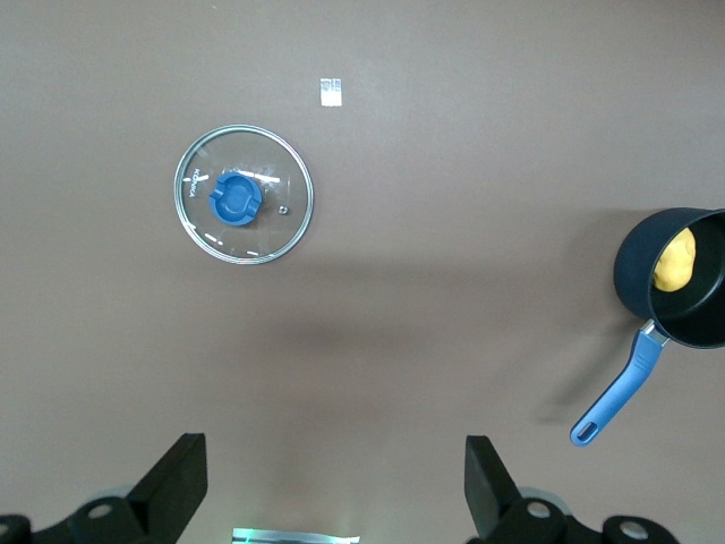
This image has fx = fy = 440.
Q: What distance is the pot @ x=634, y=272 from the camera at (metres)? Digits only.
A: 0.542
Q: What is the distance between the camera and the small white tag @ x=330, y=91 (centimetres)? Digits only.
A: 52.0
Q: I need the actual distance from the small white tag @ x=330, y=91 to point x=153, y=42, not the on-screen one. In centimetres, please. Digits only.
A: 20.9
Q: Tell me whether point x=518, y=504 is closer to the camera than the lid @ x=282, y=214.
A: Yes
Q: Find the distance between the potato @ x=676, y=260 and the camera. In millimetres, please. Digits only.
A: 544
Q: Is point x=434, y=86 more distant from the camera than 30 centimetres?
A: Yes
